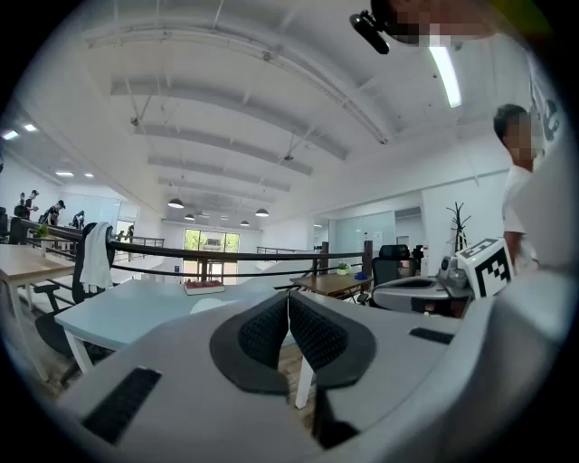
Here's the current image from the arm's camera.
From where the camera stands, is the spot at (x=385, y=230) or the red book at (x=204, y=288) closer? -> red book at (x=204, y=288)
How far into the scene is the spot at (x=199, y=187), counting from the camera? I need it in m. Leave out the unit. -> 5.25
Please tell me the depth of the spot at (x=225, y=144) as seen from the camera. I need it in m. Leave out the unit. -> 3.34
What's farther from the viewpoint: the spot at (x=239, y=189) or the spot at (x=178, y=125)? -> spot at (x=239, y=189)
